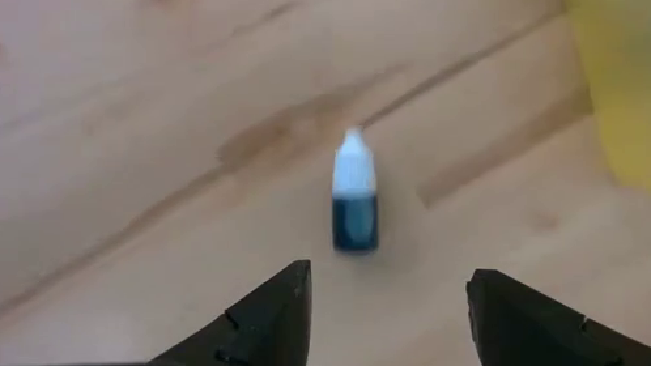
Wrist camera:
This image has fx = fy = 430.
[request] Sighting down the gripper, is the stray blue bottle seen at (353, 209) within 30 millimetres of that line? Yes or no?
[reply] Yes
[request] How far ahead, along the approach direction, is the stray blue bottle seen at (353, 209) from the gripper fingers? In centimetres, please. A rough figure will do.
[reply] 6 centimetres
